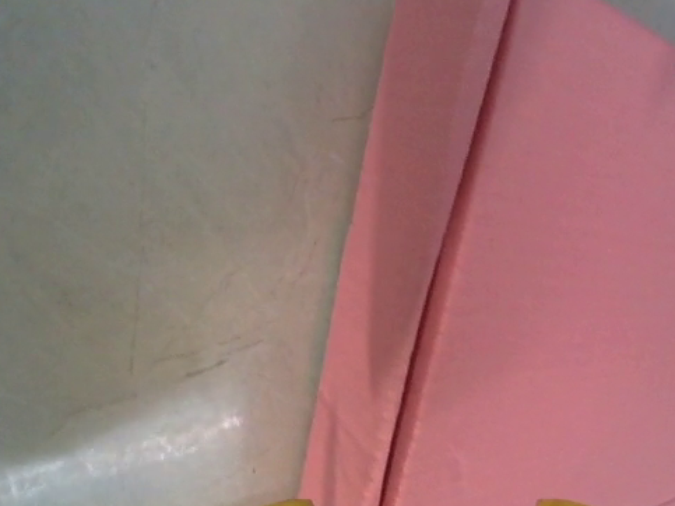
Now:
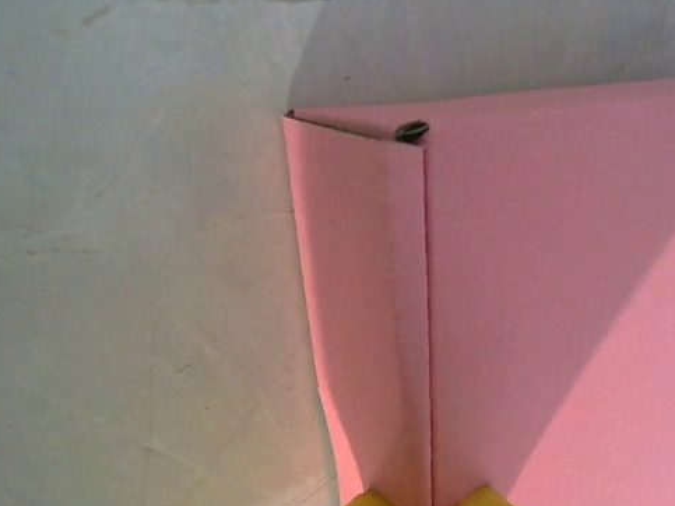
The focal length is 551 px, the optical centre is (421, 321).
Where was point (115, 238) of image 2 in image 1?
out of view
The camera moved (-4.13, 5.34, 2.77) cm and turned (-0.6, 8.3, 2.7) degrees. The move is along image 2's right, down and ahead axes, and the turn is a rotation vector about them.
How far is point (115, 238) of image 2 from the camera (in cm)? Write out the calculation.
In image 1: out of view, so can't triangulate
Estimated depth ≈ 6.5 cm
